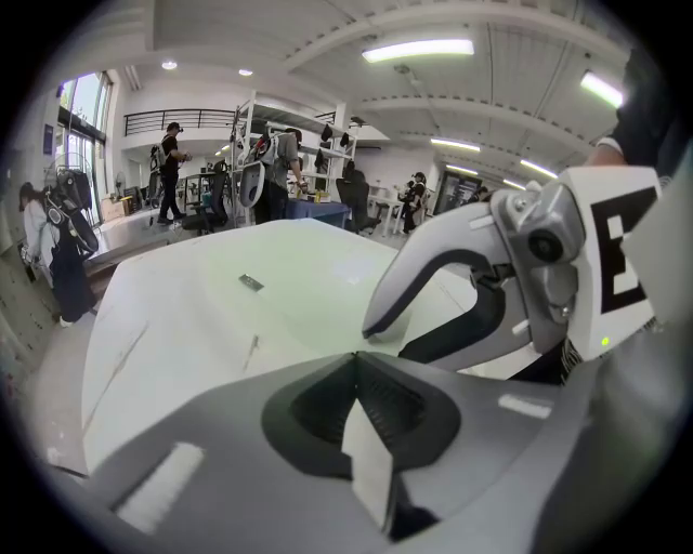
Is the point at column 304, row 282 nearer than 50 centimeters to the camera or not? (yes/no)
Yes.

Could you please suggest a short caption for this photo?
Robotic grippers at work in a busy workshop

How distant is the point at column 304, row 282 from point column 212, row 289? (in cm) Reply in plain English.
16.3 centimeters or so.

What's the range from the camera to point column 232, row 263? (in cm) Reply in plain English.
The camera is 30.7 centimeters from point column 232, row 263.

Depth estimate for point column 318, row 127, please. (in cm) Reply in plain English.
209.9 centimeters from the camera.

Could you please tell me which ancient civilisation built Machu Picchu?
Machu Picchu was built by the Inca in the fifteenth century.

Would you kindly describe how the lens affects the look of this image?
Fisheye distortion with dark, rounded corners

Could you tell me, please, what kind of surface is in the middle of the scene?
A white tabletop with some dark marks

